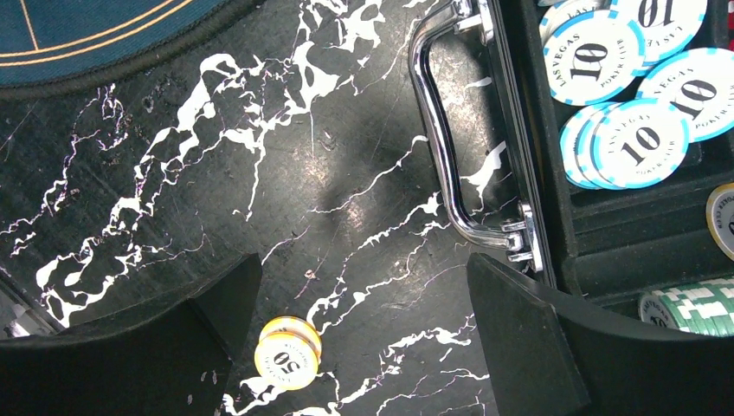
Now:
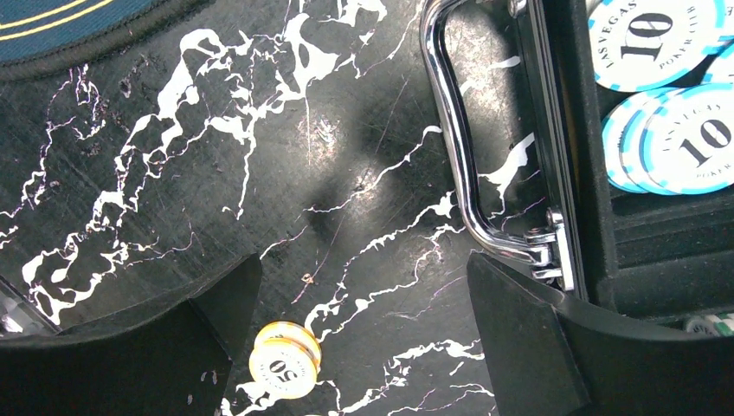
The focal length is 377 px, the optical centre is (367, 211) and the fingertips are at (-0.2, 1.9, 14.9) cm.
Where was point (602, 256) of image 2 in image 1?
[563, 239]
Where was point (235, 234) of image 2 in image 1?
[243, 235]
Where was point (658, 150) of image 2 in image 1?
[604, 152]
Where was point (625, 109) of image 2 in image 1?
[577, 119]
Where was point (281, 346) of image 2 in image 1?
[284, 339]
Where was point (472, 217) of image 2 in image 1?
[455, 213]
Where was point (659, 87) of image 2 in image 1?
[602, 101]
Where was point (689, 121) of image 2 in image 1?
[626, 128]
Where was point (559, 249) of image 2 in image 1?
[529, 235]
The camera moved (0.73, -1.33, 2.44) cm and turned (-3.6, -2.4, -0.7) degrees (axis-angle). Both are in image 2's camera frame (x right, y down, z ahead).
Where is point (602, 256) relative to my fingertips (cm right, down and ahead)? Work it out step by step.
Match in image 1: (563, 239)
Lens distortion: small
Corrected for the turn = (563, 239) rotated by (3.6, 2.4, 0.7) degrees = (583, 218)
Disparity in y = 218 - 256 = -38 px
Pixels from centre = 218 - 211 = 7 px
Depth = (focal length * move down - pixels from centre * move ahead) / disparity = (377 * (-1.33) - 7 * 2.44) / (-38) = (-501.41 - 17.08) / (-38) = -518.49 / (-38) = 13.6 cm
Right of the camera = (x - centre x) * depth / focal length = (602 - 367) * 13.6 / 377 = 8.5 cm
Down from the camera = (y - centre y) * depth / focal length = (256 - 211) * 13.6 / 377 = 1.6 cm
From the fingertips = (right, down, depth) - fingertips = (8.5, 1.6, 13.6) - (-0.2, 1.9, 14.9) = (8.7, -0.3, -1.3) cm
Between the fingers? no
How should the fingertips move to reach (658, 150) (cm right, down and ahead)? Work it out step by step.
Match in image 1: (604, 152)
Lens distortion: small
Corrected for the turn = (604, 152) rotated by (3.6, 2.4, 0.7) degrees = (631, 129)
Disparity in x = 631 - 658 = -27 px
Pixels from centre = 631 - 367 = 264 px
Depth = (focal length * move right - pixels from centre * move ahead) / disparity = (377 * 0.73 - 264 * 2.44) / (-27) = (275.21 - 644.16) / (-27) = -368.95 / (-27) = 13.7 cm
Right of the camera: about 10.7 cm
Down from the camera: about -2.3 cm
From the fingertips = (right, down, depth) - fingertips = (10.7, -2.3, 13.7) - (-0.2, 1.9, 14.9) = (10.9, -4.2, -1.2) cm
Between the fingers? no
